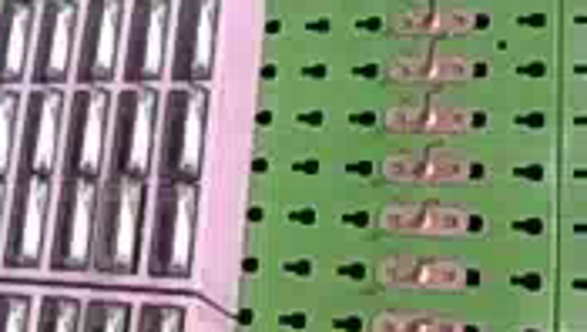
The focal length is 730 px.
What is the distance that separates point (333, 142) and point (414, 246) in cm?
12.7

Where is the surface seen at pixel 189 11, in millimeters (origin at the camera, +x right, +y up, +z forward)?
(-88, 126, 614)

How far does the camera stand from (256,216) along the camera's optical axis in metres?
0.719

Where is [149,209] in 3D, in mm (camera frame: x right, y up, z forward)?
(-112, -34, 552)

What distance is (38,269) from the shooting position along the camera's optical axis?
0.550 metres

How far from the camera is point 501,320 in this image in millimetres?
652

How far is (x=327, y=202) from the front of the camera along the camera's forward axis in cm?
70.5

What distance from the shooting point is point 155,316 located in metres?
0.526

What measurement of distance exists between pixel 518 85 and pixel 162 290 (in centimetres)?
39.2

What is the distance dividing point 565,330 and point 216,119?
0.348 m

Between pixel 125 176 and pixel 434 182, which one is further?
pixel 434 182

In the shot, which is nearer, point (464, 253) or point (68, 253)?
point (68, 253)

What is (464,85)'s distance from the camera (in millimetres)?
728

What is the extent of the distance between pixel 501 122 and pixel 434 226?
0.380ft

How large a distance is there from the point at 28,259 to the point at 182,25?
0.755ft

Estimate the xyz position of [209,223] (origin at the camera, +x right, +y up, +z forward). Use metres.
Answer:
(-0.067, -0.045, 0.566)

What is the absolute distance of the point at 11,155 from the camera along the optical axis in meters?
0.585

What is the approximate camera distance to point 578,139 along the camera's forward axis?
2.291 feet

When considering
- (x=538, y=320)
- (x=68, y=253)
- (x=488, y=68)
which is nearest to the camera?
(x=68, y=253)

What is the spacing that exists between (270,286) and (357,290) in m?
0.081

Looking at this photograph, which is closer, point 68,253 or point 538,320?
point 68,253

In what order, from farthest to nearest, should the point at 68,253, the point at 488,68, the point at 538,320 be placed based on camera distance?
the point at 488,68
the point at 538,320
the point at 68,253

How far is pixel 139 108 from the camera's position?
58.2cm
